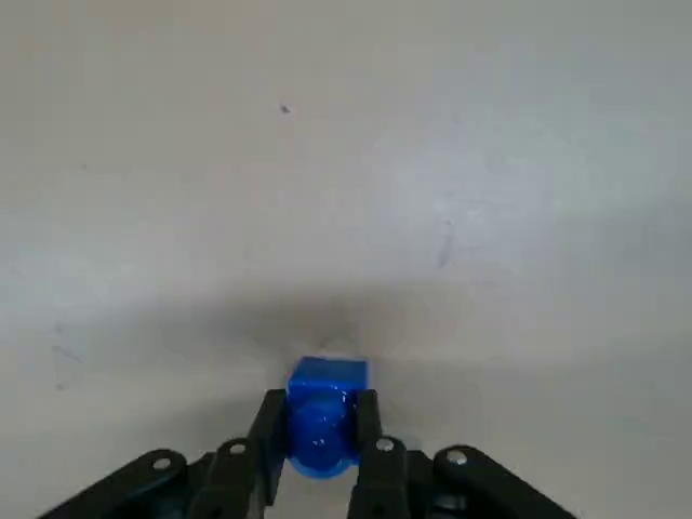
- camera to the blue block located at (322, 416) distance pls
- 5.6 in.
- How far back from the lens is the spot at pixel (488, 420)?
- 7.3 in.
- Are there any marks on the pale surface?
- Yes, there are a few small dark specks and faint scuffs on it.
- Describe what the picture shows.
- A black gripper holds a glossy blue object between its two fingers over a plain, light-coloured surface with a few small marks.
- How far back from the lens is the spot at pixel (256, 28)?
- 7.6 in.
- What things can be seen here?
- A black two-fingered gripper, a shiny blue object and a pale, scuffed surface are in view.
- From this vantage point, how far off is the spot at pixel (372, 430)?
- 4.6 in.
